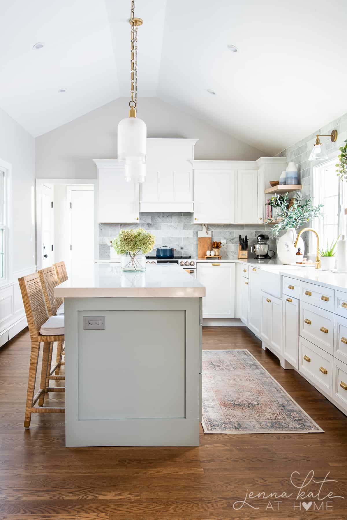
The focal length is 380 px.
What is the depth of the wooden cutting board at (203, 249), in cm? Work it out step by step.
Edges: (204, 236), (204, 258)
Physical size ≈ 34.1 cm
Size in the image = 258 − 236 = 22 px
Distance from the camera = focal length × physical size ÷ size in the image = 380 × 34.1 ÷ 22 = 589.0 cm
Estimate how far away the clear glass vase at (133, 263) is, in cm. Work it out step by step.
Edges: (120, 263), (145, 263)
Physical size ≈ 20.9 cm
Size in the image = 145 − 120 = 25 px
Distance from the camera = focal length × physical size ÷ size in the image = 380 × 20.9 ÷ 25 = 317.7 cm
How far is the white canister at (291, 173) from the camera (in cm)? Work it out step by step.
Edges: (291, 162), (291, 184)
Physical size ≈ 28.6 cm
Size in the image = 184 − 162 = 22 px
Distance from the camera = focal length × physical size ÷ size in the image = 380 × 28.6 ÷ 22 = 494.0 cm
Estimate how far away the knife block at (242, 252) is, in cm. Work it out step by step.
Edges: (239, 243), (238, 259)
Physical size ≈ 23.2 cm
Size in the image = √((239 − 238)² + (259 − 243)²) = 16 px
Distance from the camera = focal length × physical size ÷ size in the image = 380 × 23.2 ÷ 16 = 551.0 cm
